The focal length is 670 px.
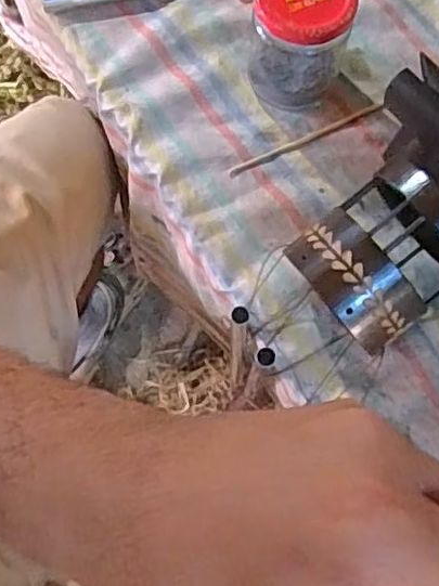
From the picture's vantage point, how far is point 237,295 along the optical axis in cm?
44.5

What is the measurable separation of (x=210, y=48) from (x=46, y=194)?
0.560ft

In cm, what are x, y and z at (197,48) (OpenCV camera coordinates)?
(-1.7, -19.3, 50.1)

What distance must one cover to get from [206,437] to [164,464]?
1.5 cm

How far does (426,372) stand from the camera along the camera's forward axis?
42.8 centimetres

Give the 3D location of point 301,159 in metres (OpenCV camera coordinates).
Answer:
(0.059, -0.098, 0.475)

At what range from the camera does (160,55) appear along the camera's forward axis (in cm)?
49.4

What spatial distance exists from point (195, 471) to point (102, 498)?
2.8 cm

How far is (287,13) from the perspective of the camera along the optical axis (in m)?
0.41

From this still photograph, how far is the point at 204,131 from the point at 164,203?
63 millimetres

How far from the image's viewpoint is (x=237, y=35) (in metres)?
0.51

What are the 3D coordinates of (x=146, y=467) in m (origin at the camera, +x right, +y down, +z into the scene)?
(-0.021, 0.050, 0.202)

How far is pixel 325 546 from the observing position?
16.8cm

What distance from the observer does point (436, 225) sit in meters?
0.38

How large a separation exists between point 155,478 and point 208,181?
30.1cm

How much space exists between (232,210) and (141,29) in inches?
6.71

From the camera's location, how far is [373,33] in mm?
506

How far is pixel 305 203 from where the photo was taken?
466 millimetres
